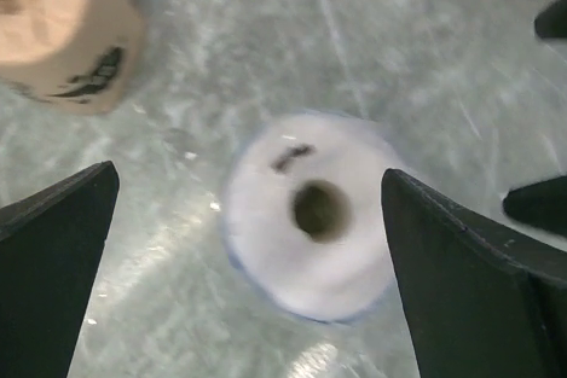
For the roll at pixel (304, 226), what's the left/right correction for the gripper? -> right by 2.6 cm
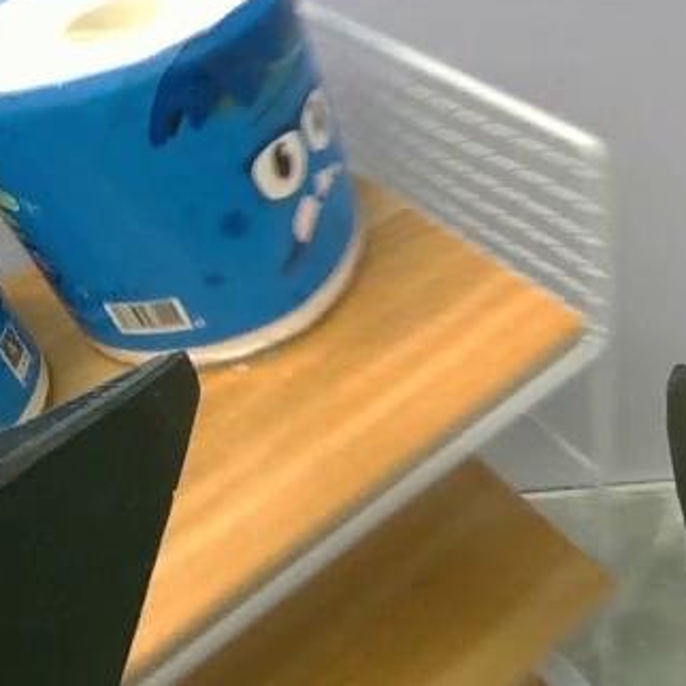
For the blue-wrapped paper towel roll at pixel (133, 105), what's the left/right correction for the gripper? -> left by 8.3 cm
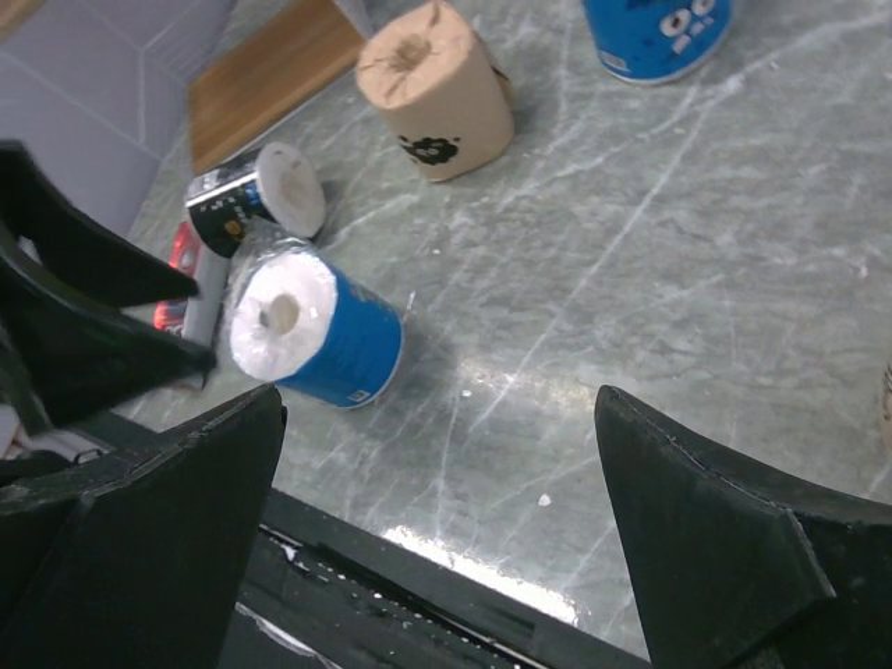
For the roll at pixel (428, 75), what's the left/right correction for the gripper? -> left by 2.0 cm
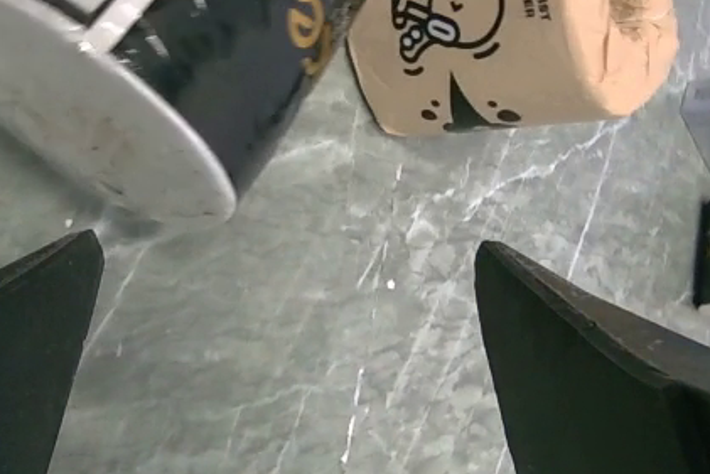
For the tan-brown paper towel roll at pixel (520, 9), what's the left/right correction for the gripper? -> right by 8.2 cm
